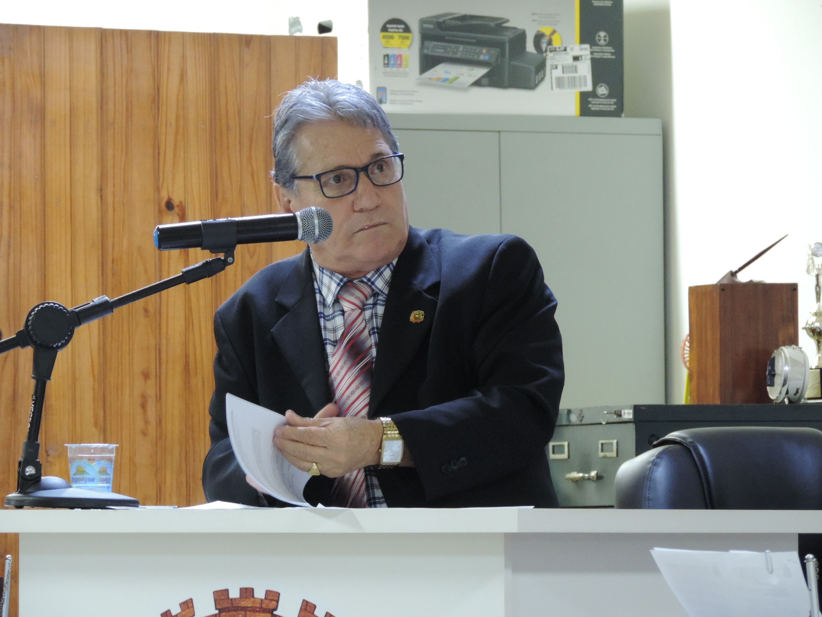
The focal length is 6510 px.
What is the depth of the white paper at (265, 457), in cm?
898.0
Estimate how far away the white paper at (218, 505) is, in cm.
897.0
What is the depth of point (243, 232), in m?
8.97
